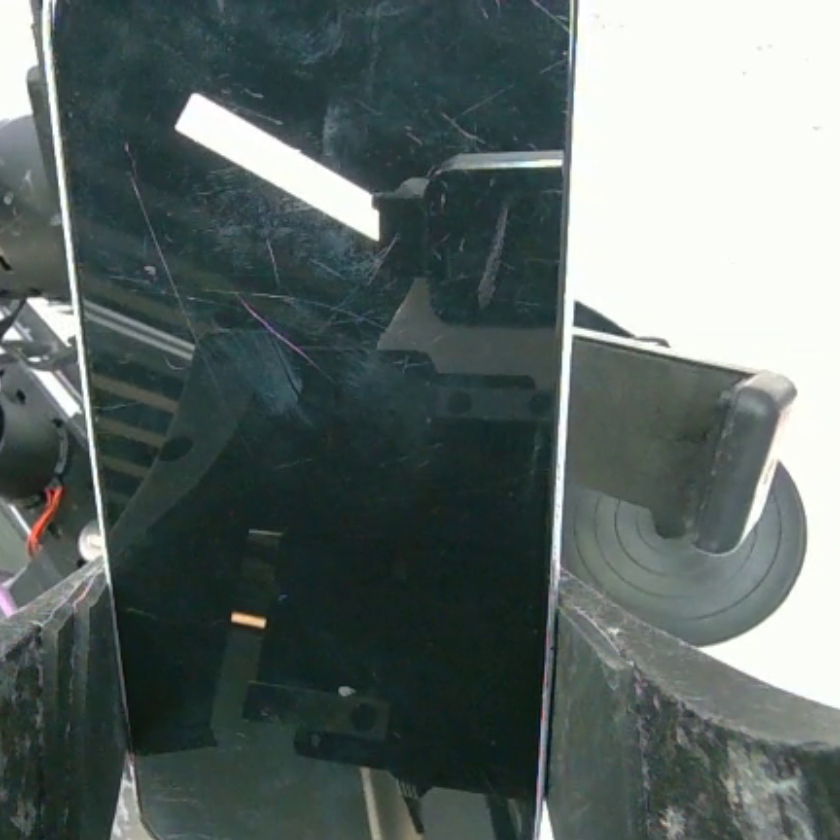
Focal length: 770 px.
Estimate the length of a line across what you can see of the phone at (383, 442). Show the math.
True span ≈ 6.7 cm
Edge pixels: (94, 442), (560, 442)
Span in the image = 560 - 94 = 466 px
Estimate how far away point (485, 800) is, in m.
0.124
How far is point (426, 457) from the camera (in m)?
0.109
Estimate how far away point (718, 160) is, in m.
0.408
